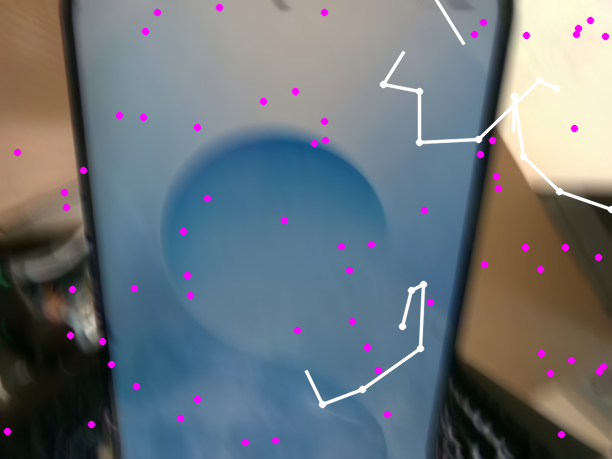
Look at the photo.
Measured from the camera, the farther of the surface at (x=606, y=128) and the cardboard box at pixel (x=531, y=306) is the cardboard box at pixel (x=531, y=306).
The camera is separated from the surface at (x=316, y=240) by 80 millimeters.
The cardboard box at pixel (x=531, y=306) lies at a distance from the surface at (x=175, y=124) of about 1000 millimeters.
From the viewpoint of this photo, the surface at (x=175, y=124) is 74 millimeters away.
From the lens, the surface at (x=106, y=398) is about 88 millimeters away.
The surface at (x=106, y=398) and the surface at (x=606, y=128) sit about 698 millimeters from each other.
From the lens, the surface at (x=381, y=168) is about 76 millimeters away.
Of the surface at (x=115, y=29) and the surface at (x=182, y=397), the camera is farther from the surface at (x=182, y=397).
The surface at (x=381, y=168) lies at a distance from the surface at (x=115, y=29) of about 53 millimeters.
